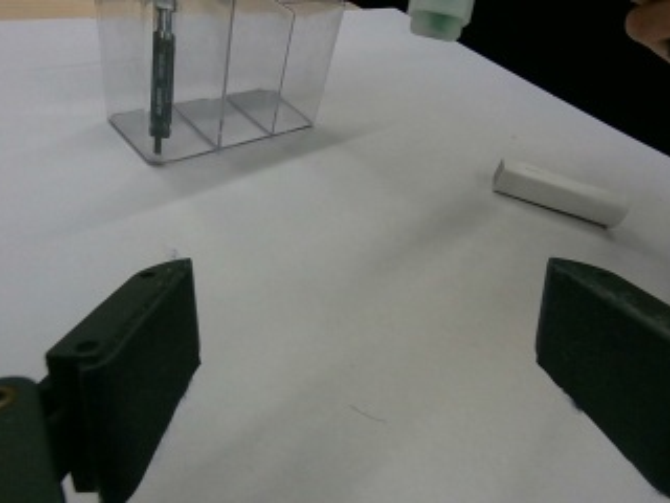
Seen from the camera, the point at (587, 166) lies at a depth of 40 centimeters.
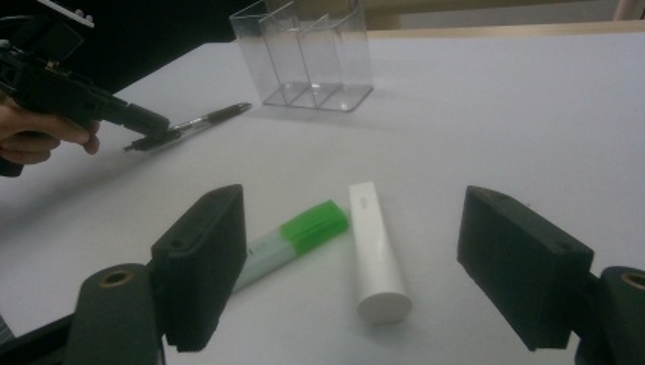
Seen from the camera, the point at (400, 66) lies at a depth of 40 centimeters.
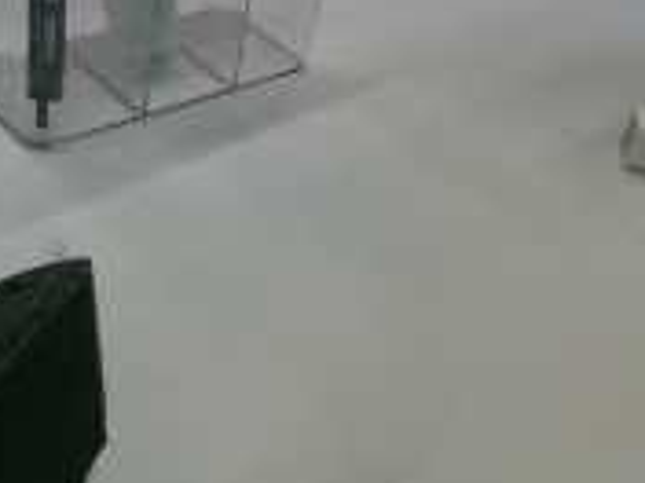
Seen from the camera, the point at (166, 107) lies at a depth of 29 centimeters.
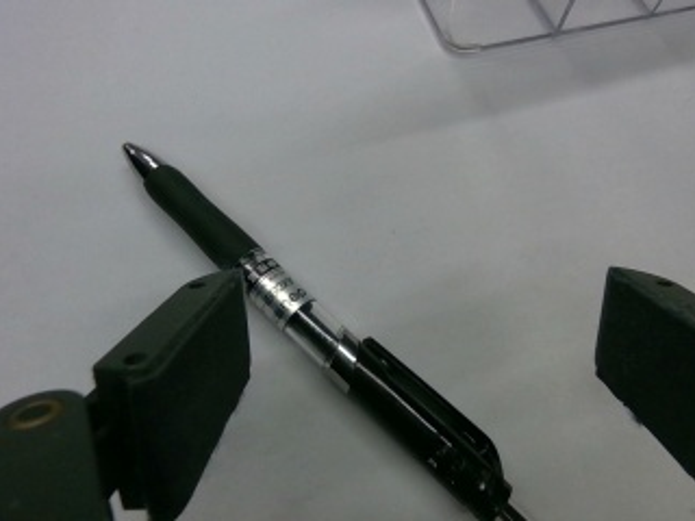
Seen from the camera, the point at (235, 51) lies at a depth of 17 centimeters.
